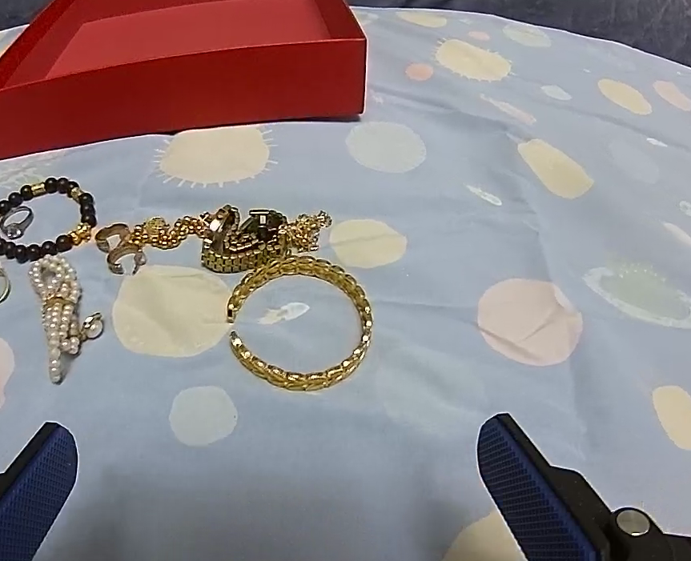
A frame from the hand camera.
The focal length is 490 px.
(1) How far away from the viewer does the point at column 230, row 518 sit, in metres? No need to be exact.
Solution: about 0.14 m
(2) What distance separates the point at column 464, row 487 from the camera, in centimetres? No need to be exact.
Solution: about 16 cm
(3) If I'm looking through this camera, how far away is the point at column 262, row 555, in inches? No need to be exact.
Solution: about 5 in
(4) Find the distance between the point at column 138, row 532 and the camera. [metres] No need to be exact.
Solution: about 0.13 m
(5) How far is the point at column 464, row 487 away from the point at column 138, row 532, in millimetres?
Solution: about 110 mm
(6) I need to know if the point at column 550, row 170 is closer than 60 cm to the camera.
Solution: yes
